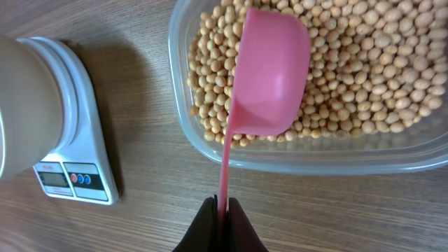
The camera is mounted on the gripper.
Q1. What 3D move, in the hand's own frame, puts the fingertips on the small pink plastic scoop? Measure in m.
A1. Right: 0.024 m, up: 0.048 m and forward: 0.038 m

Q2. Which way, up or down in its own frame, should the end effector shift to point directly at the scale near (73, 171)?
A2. Down

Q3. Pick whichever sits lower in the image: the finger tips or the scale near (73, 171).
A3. The finger tips

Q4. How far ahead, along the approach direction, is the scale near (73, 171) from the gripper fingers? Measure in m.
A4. Approximately 0.175 m

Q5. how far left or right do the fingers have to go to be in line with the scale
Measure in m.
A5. Left: 0.199 m

